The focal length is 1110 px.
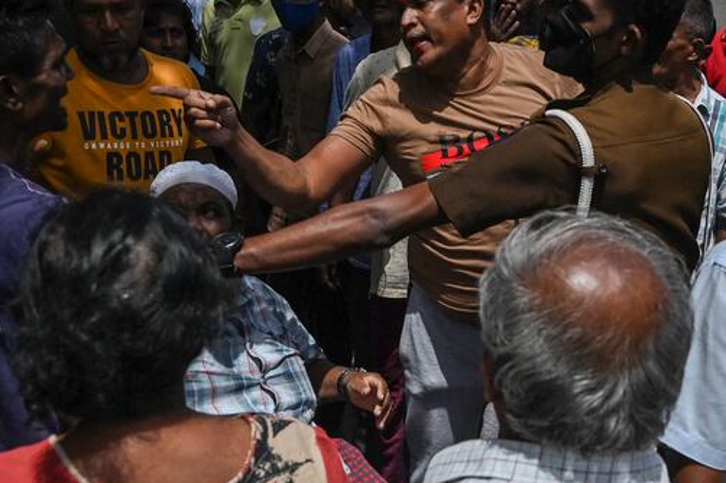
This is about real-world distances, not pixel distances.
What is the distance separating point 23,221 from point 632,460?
132 cm

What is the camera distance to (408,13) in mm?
3408

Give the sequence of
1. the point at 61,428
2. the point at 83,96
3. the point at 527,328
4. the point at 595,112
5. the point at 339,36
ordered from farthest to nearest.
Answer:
the point at 339,36, the point at 83,96, the point at 595,112, the point at 61,428, the point at 527,328

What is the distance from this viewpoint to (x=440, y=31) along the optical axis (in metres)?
3.32

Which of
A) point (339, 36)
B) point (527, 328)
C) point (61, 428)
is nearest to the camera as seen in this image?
point (527, 328)

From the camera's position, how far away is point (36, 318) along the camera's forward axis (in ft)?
5.32

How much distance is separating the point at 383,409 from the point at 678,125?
1.04 m

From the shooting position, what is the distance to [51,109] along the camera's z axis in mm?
2585

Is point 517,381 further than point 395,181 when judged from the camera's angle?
No

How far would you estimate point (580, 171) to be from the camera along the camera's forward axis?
2.51 metres

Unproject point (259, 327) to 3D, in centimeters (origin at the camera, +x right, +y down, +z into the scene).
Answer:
(-27, 22, 286)

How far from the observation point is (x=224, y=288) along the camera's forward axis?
5.75ft

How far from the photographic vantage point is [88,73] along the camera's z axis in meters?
3.68

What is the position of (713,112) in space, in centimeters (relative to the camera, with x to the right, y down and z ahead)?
(131, -48, 415)

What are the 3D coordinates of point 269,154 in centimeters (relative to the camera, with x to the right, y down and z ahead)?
(-25, -24, 300)

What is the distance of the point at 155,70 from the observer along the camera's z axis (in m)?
3.83

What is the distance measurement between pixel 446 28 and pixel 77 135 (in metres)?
1.23

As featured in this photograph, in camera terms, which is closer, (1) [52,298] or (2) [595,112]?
(1) [52,298]

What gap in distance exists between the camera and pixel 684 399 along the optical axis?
2.03 metres

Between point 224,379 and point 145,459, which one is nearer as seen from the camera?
point 145,459

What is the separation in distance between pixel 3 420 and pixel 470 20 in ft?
6.06

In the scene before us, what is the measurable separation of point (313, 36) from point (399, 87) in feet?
7.60

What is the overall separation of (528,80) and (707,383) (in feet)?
5.31
